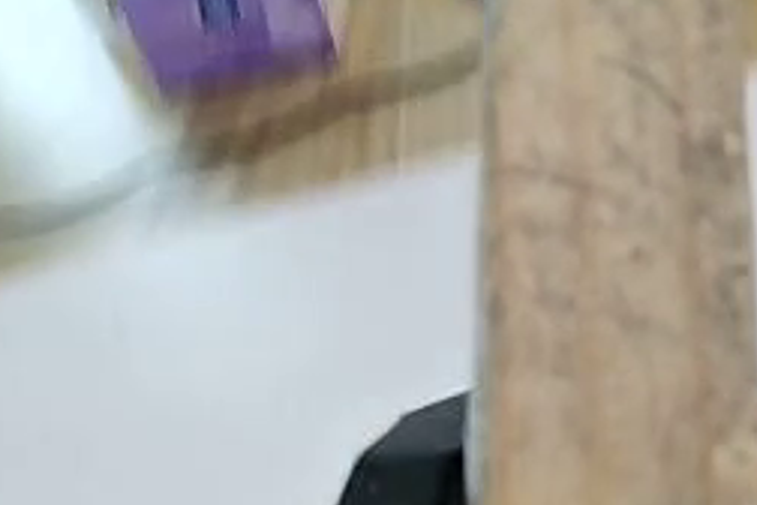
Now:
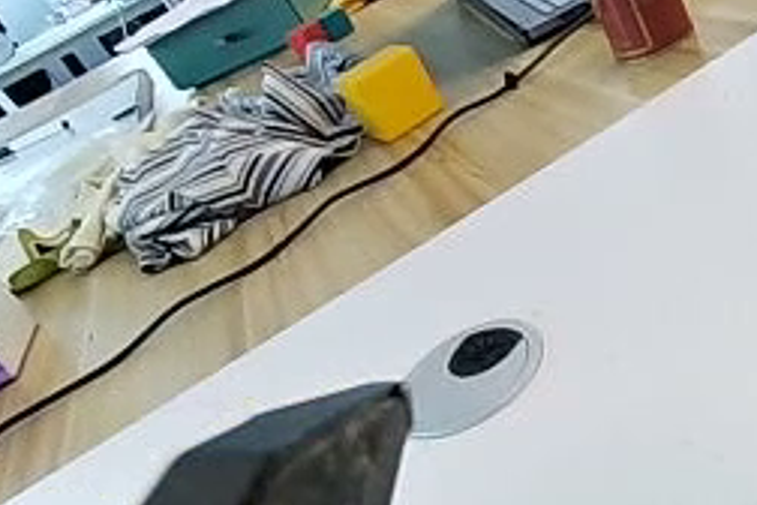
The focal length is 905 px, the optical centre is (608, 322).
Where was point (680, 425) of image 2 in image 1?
out of view
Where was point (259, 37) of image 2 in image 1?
out of view
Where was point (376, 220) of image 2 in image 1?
hidden
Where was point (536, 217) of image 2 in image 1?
out of view
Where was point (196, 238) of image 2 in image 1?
out of view
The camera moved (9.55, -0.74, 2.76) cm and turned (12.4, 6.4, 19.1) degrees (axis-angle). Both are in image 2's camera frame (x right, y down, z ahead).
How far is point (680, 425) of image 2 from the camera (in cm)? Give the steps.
In image 1: out of view, so can't triangulate
Depth by eye ≈ 26.4 cm
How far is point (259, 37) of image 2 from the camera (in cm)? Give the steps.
In image 1: out of view, so can't triangulate
Depth by eye ≈ 103.4 cm
